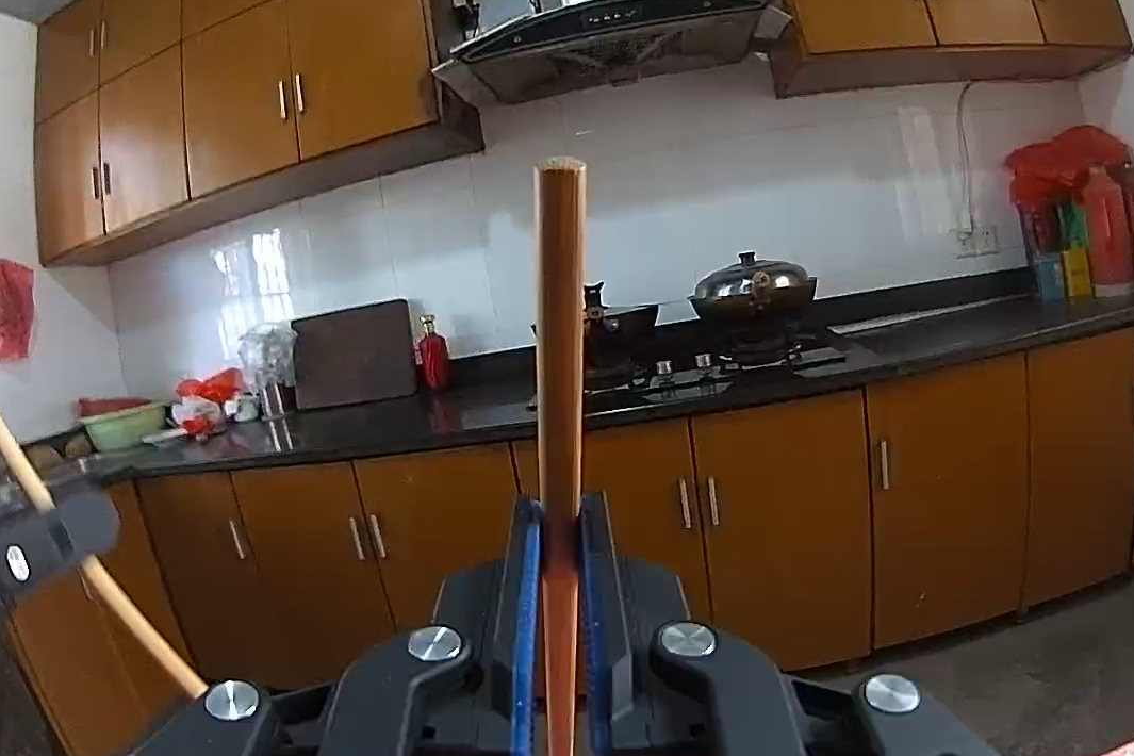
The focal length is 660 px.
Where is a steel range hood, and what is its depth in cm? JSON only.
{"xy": [611, 19], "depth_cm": 139.6}
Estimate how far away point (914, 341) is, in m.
1.41
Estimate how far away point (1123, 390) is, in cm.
115.2
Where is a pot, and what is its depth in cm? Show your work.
Pixel: (759, 289)
Edges: (696, 288), (815, 288)
Apparent size = 815 - 696 = 119 px
Physical size ≈ 28.6 cm
Distance = focal length * physical size / apparent size = 660 * 28.6 / 119 = 158.6 cm
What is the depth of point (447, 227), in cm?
196.4
